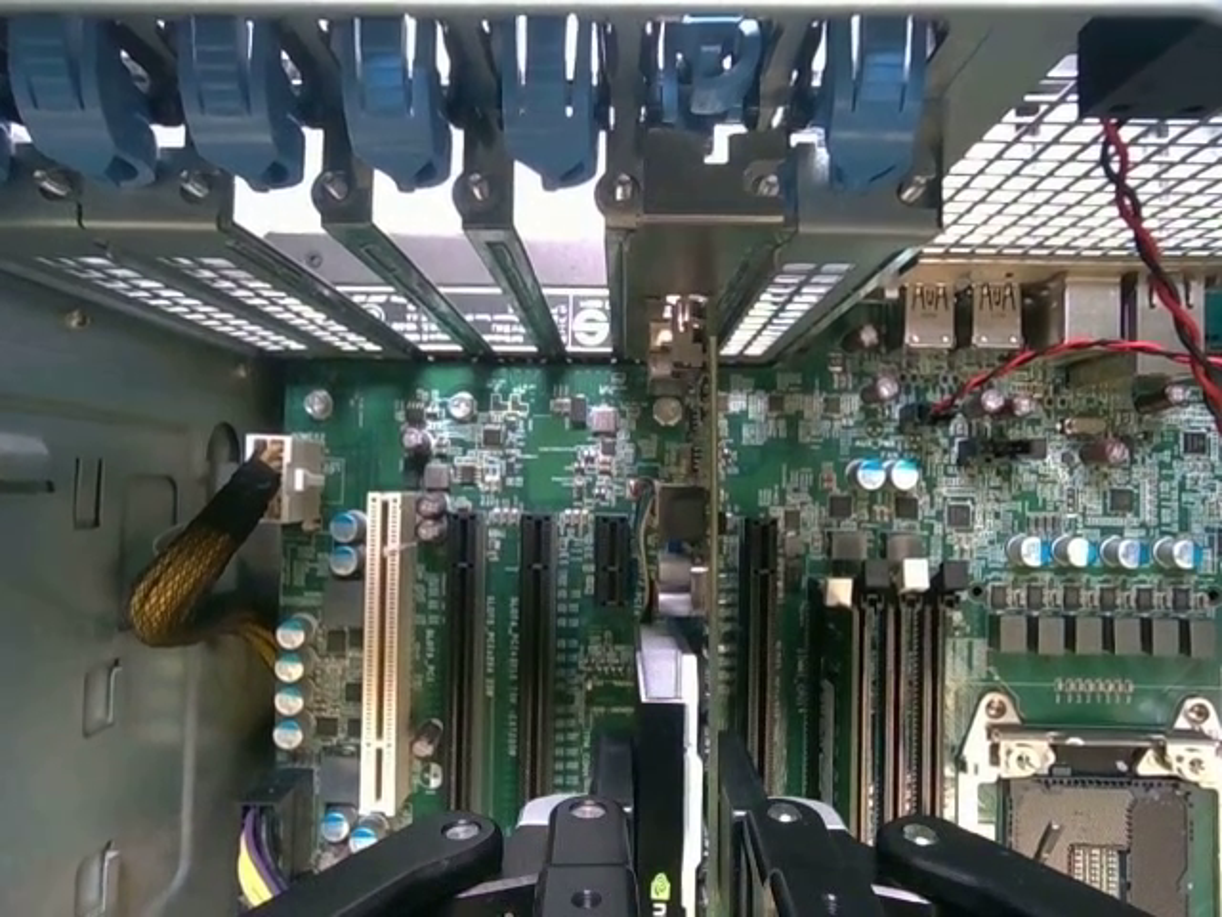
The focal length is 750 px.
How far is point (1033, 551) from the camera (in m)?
0.207
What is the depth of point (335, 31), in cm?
9.2
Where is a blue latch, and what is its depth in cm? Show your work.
Location: (552, 86)
Opposite edges: (501, 105), (594, 99)
Size in pixels = sqrt((594 - 501)^2 + (105 - 99)^2) = 93 px
Physical size: about 1.2 cm
Distance = focal length * physical size / size in pixels = 750 * 1.2 / 93 = 9.7 cm
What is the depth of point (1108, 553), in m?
0.207
